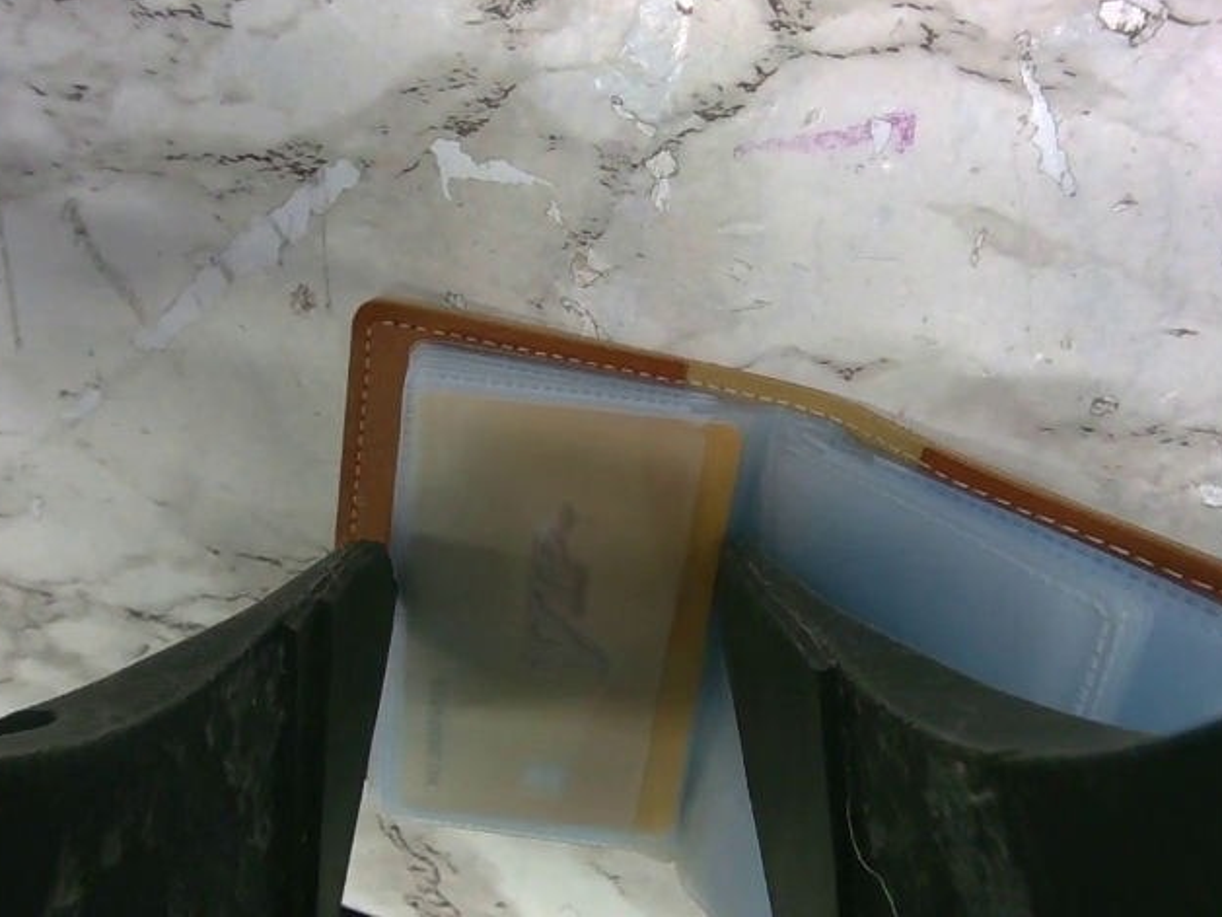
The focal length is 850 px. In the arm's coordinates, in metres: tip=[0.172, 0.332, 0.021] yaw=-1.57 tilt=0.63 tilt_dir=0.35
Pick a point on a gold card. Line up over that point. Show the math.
Gold card: pixel (563, 513)
Spot straight below the gripper: (553, 561)
Gap right in the picture ≈ 0.003 m
Gap up in the picture ≈ 0.012 m
Picture right, in the arm's axes = (cos(yaw), sin(yaw)) = (cos(-1.57), sin(-1.57)) = (0.001, -1.000)
Picture up, in the arm's axes = (-sin(yaw), cos(yaw)) = (1.000, 0.001)
Move = gap right × picture right + gap up × picture up = 0.003 × (0.001, -1.000) + 0.012 × (1.000, 0.001) = (0.012, -0.003) m
Target = tip + move = (0.172, 0.332) + (0.012, -0.003) = (0.184, 0.329) m
Length of the move = √(0.012² + (-0.003)²) = 0.012 m
Already lined up (within 0.02 m)? 0.012 < 0.02, so yes
